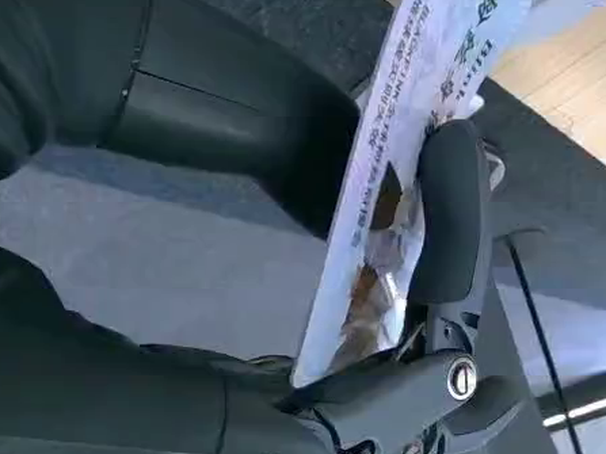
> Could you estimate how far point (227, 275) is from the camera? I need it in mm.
1979mm
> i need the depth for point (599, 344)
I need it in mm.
3598mm
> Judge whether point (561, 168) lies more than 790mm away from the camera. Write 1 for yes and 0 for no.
1
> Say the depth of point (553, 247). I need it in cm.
213.0cm
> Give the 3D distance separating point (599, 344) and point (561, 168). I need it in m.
2.477m
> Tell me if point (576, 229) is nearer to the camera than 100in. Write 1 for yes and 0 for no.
1
